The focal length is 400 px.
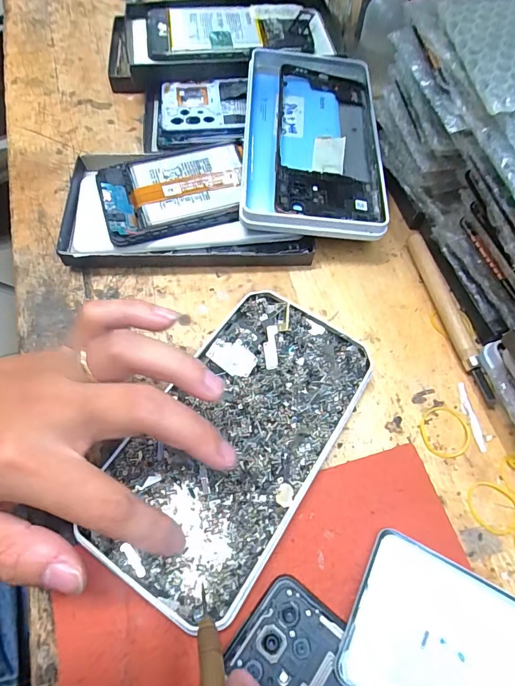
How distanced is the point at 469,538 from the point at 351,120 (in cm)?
30.1

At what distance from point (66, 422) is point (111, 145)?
0.259m

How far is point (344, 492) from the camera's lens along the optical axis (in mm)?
221

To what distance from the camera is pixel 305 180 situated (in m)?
0.279

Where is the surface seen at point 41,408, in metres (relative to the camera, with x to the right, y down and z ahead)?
(-0.092, 0.028, 0.171)

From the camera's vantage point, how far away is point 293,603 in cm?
19.0

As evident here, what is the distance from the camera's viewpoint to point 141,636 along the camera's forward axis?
0.189 meters

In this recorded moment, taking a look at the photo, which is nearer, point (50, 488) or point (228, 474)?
point (50, 488)

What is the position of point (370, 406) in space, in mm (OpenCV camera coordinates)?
(70, 39, 247)

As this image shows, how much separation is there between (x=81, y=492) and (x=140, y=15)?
0.415 meters

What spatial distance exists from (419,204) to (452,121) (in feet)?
0.257

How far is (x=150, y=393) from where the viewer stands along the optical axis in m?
0.169

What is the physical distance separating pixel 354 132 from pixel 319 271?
11.9 centimetres

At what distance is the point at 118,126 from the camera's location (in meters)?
0.339

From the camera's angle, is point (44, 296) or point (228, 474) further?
point (44, 296)

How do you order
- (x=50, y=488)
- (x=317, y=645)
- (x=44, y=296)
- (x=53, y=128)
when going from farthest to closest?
(x=53, y=128)
(x=44, y=296)
(x=317, y=645)
(x=50, y=488)

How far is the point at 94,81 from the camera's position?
36.1cm

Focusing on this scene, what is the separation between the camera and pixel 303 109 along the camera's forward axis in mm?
315

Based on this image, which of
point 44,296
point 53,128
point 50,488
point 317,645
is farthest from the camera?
point 53,128

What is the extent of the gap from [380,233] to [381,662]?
235mm

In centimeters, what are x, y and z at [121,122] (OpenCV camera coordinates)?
(-11.6, -18.7, 34.0)

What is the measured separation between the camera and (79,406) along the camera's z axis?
6.60 inches

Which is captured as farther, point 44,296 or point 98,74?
point 98,74
